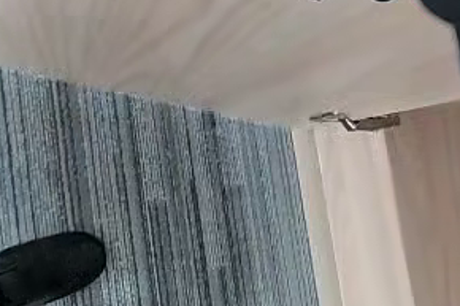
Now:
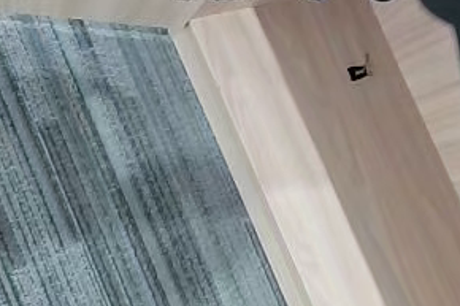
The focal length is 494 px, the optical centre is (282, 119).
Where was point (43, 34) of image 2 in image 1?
[173, 111]
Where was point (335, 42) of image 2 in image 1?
[459, 168]
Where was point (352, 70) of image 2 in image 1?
out of view
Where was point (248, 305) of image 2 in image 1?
out of view
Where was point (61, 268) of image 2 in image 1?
out of view
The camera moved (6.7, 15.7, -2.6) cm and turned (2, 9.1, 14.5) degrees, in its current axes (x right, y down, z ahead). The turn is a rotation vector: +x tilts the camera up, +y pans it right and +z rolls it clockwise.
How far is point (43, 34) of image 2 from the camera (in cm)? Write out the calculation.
Same point in image 1: (173, 111)
Lens distortion: small
With the camera's turn undone = (173, 111) rotated by (-2, -9.1, -14.5) degrees = (91, 167)
Shift in y = 167 - 34 = 133 px
Pixels from centre = 167 - 119 = 48 px
Depth = (focal length · move down - pixels from centre · move ahead) / shift = (494 · 15.7 - 48 · (-2.6)) / 133 = (7755.8 - (-124.8)) / 133 = 7880.6 / 133 = 59.3 cm
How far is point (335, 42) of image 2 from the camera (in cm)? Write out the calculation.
Same point in image 1: (459, 168)
Lens distortion: small
With the camera's turn undone = (459, 168) rotated by (-2, -9.1, -14.5) degrees = (384, 148)
Shift in y = 148 - 42 = 106 px
Pixels from centre = 148 - 119 = 29 px
Depth = (focal length · move down - pixels from centre · move ahead) / shift = (494 · 15.7 - 29 · (-2.6)) / 106 = (7755.8 - (-75.4)) / 106 = 7831.2 / 106 = 73.9 cm
